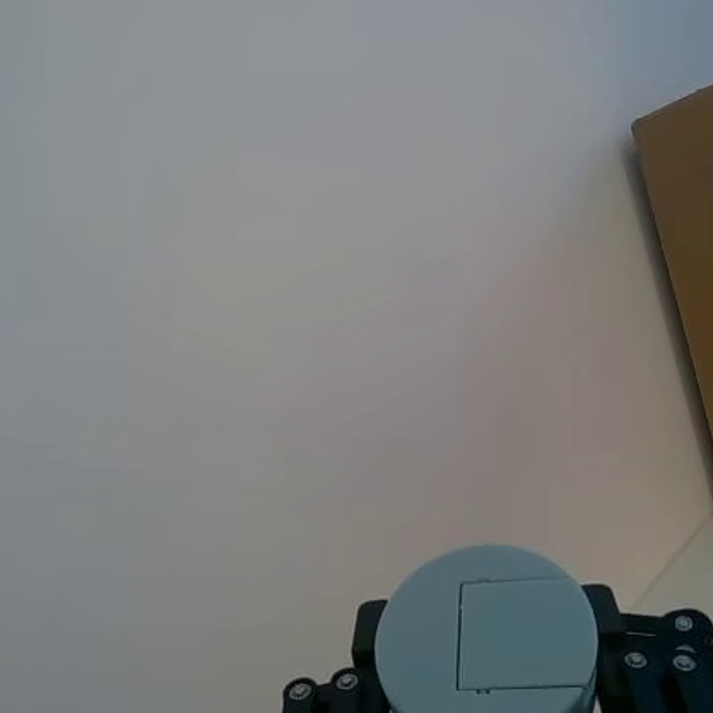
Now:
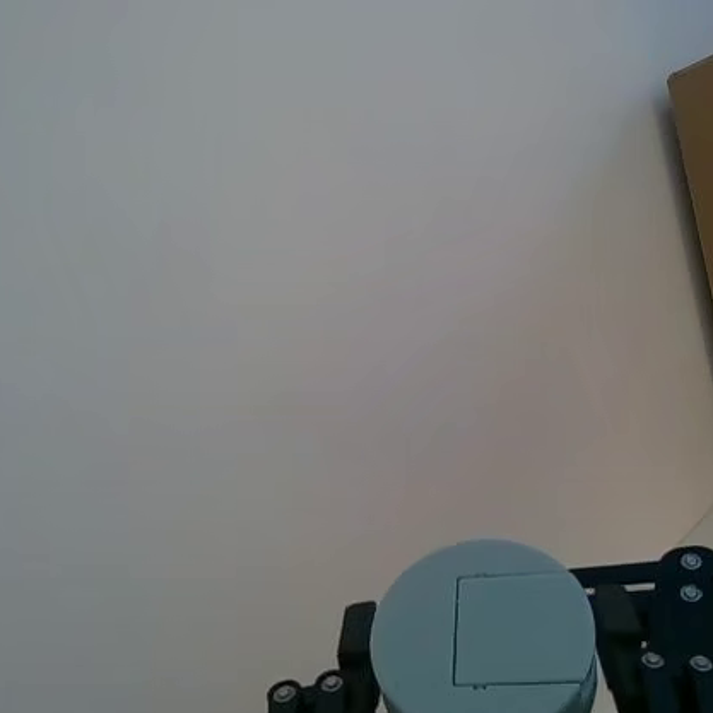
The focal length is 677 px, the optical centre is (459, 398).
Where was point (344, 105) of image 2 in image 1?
[322, 166]
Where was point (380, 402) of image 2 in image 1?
[364, 449]
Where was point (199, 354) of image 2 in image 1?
[187, 412]
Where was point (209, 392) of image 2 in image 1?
[198, 448]
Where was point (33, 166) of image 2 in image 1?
[25, 241]
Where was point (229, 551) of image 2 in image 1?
[221, 603]
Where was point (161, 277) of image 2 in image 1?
[149, 340]
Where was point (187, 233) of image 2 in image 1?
[173, 296]
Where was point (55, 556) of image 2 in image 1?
[50, 617]
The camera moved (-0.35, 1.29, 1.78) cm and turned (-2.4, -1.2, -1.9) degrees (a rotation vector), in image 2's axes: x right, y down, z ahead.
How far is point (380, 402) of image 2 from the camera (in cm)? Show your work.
Same point in image 1: (364, 449)
Lens distortion: small
Without the rotation = (364, 449) rotated by (2.4, 1.2, 1.9) degrees = (377, 418)
Shift in y = 418 - 402 = 16 px
Pixels from centre = 418 - 398 = 20 px
Depth = (focal length * move down - pixels from centre * move ahead) / shift = (677 * 1.29 - 20 * 1.78) / 16 = (873.33 - 35.6) / 16 = 837.73 / 16 = 52.4 cm
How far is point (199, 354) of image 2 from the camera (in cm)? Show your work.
Same point in image 1: (187, 412)
Lens distortion: small
Without the rotation = (187, 412) rotated by (2.4, 1.2, 1.9) degrees = (203, 375)
Shift in y = 375 - 354 = 21 px
Pixels from centre = 375 - 398 = -23 px
Depth = (focal length * move down - pixels from centre * move ahead) / shift = (677 * 1.29 - (-23) * 1.78) / 21 = (873.33 - (-40.94)) / 21 = 914.27 / 21 = 43.5 cm
